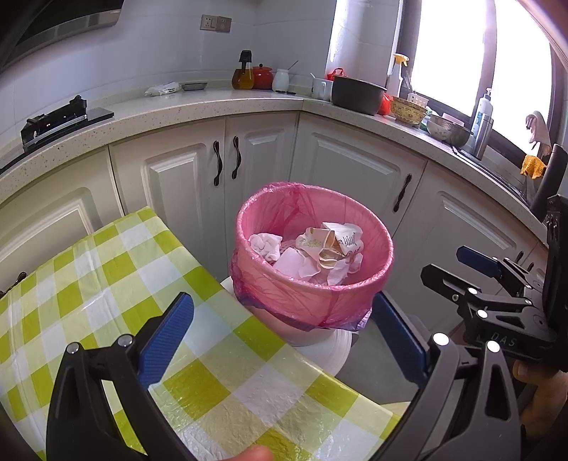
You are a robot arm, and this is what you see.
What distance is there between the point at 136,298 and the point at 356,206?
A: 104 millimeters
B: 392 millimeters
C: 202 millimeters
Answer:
B: 392 millimeters
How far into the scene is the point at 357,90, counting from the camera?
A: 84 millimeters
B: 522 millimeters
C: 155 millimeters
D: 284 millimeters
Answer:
B: 522 millimeters
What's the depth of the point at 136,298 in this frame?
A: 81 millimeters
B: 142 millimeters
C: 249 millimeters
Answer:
C: 249 millimeters
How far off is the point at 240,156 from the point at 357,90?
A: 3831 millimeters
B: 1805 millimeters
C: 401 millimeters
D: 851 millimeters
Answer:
C: 401 millimeters
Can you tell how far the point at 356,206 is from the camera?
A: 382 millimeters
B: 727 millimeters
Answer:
A: 382 millimeters
